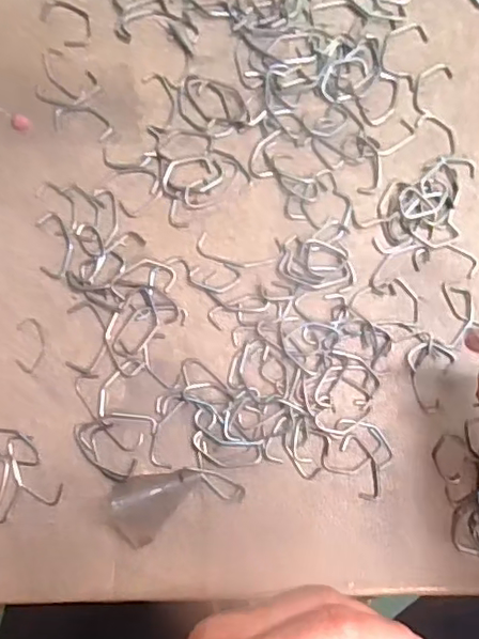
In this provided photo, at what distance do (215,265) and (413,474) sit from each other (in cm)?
16.3

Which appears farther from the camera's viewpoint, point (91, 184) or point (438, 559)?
point (91, 184)

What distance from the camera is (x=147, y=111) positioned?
374 millimetres

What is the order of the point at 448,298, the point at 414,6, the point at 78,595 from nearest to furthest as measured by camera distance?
the point at 78,595 → the point at 448,298 → the point at 414,6

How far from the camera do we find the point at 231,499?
0.33 m

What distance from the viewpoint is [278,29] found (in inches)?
15.29

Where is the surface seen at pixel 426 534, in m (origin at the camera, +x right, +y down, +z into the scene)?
(0.105, 0.121, 0.325)

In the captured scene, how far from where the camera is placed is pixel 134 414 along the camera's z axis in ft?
1.09

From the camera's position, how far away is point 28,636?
384mm

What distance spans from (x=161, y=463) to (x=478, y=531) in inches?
7.14

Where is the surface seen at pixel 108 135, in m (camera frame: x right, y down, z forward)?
(-0.073, -0.102, 0.371)

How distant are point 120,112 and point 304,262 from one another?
134 millimetres

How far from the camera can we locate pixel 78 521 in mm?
321

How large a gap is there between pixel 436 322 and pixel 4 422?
0.24 m

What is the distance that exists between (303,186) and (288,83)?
6.1 cm

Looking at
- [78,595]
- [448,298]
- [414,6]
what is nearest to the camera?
[78,595]

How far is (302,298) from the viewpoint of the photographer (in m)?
0.35

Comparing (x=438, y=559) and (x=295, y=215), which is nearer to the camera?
(x=438, y=559)

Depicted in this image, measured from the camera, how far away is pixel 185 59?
38.1 cm

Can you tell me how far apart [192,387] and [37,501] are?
10.1cm

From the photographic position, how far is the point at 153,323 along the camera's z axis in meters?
0.34

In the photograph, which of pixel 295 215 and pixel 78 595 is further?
pixel 295 215

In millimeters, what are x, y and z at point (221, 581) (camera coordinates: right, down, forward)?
(-10, 141, 315)
